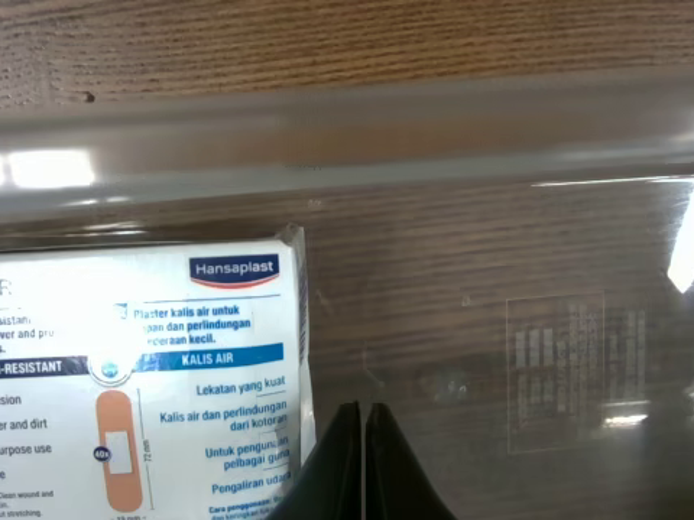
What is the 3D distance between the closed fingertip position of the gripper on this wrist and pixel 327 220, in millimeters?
57

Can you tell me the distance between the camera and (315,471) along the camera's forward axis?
6.6 centimetres

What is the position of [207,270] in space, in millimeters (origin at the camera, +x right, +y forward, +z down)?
(-25, 87, 2)

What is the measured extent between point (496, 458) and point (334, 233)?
0.280 feet

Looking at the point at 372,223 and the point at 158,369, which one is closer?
the point at 158,369

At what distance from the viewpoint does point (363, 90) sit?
0.124 meters

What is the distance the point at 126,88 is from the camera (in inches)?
4.85

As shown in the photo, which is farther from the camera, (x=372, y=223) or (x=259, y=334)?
(x=372, y=223)

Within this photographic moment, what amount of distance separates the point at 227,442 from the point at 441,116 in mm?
95

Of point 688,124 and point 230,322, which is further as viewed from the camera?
point 688,124

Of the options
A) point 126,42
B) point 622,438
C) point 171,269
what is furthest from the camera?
point 622,438

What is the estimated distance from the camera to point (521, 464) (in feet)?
0.467

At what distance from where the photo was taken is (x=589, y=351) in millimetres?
137

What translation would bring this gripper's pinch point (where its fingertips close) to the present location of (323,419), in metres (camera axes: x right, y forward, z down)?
(-0.011, 0.044, 0.013)

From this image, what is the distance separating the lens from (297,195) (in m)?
0.128

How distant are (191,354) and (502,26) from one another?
111 mm

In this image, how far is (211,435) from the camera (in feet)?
0.298

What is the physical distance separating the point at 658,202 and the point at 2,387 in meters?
0.164

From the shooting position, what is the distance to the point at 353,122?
4.93 inches

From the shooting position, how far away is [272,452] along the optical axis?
93 millimetres

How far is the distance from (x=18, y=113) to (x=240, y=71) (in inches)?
2.29

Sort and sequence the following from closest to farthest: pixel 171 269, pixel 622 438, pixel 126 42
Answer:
pixel 171 269 → pixel 126 42 → pixel 622 438

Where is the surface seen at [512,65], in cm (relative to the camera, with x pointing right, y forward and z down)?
(4.4, 12.3, -5.2)

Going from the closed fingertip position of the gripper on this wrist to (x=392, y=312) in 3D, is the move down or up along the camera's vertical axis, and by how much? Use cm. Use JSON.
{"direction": "up", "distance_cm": 1.9}

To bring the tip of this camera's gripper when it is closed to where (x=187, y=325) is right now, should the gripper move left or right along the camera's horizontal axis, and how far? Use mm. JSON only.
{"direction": "left", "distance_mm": 33}

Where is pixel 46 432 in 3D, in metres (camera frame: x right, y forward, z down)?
(-0.058, 0.092, 0.033)
